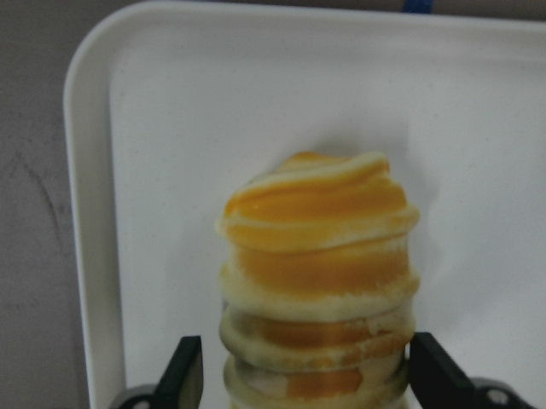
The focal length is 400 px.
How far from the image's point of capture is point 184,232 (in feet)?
0.49

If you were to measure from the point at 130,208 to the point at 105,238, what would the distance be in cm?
1.5

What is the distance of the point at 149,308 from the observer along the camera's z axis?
0.16 metres

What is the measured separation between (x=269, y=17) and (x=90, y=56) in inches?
2.29

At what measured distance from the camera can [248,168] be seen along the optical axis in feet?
0.47

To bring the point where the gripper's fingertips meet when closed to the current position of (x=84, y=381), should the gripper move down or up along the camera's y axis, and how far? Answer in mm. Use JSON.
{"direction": "down", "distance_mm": 19}

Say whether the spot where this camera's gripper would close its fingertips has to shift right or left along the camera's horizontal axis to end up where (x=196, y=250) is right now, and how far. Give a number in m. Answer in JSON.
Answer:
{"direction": "left", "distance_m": 0.042}

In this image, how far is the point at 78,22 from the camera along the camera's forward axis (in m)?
0.13

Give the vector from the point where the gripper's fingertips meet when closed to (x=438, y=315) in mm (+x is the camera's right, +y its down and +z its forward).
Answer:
(55, -13, 0)

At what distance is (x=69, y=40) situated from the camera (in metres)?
0.14

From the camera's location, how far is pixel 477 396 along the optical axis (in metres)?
0.10

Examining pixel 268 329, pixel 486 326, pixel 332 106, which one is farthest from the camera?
pixel 486 326

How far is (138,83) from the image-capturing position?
13.7 centimetres

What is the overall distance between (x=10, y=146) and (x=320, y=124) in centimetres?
11.3

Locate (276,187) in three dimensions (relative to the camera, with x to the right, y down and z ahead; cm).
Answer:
(0.1, -0.5, 11.7)

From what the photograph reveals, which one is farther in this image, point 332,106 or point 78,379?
point 78,379

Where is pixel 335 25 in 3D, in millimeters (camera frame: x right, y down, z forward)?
(20, -58, 129)

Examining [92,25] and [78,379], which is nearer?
[92,25]

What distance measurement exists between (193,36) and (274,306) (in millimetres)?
91

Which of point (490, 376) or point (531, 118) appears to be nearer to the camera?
point (531, 118)

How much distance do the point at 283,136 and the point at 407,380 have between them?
0.10 m

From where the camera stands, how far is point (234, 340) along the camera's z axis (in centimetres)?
12.5

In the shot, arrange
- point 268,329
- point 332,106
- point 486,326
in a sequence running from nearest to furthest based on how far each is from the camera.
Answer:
point 268,329 < point 332,106 < point 486,326

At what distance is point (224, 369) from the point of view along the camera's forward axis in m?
0.14

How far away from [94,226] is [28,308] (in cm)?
5.2

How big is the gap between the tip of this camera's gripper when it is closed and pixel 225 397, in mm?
42

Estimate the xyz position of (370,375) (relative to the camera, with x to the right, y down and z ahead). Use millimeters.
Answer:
(30, 53, 123)
